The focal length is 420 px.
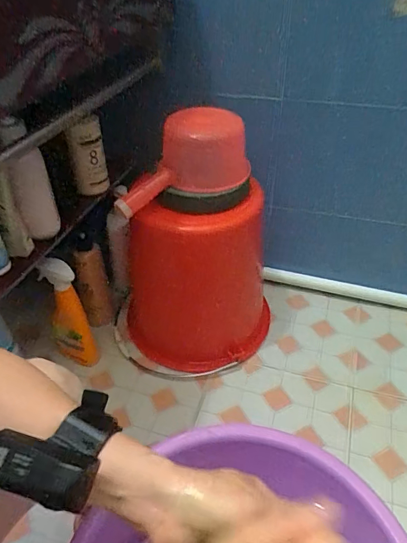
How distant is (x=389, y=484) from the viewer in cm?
74.2

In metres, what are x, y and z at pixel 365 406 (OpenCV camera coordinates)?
(0.339, 0.283, 0.861)

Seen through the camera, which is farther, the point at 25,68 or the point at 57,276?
the point at 57,276

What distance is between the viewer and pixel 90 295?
101.2 cm

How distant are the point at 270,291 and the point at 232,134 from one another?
1.672ft

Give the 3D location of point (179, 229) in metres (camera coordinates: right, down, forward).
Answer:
(-0.043, -0.074, 0.750)

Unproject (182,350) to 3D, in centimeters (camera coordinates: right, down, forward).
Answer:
(-4.9, 18.6, 97.2)

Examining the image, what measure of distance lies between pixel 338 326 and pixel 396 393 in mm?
204

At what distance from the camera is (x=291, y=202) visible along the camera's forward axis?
0.98 meters

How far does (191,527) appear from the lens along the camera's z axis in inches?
10.51

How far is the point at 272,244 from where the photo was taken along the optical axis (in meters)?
1.13

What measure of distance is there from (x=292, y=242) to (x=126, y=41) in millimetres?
610

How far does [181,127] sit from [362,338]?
649 mm

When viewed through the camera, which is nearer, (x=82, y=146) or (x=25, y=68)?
(x=25, y=68)

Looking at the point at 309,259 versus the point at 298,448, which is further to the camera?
the point at 309,259

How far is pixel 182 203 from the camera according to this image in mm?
755

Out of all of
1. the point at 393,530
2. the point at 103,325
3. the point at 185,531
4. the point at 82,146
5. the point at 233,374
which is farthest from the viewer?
the point at 103,325

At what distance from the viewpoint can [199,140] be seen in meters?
0.71

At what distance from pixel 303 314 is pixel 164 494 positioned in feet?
2.74

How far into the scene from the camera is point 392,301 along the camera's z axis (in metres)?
1.07

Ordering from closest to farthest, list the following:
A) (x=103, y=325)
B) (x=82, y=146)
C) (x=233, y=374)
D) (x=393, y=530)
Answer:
1. (x=393, y=530)
2. (x=82, y=146)
3. (x=233, y=374)
4. (x=103, y=325)

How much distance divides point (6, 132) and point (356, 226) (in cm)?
75.2

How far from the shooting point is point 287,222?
1.04 meters
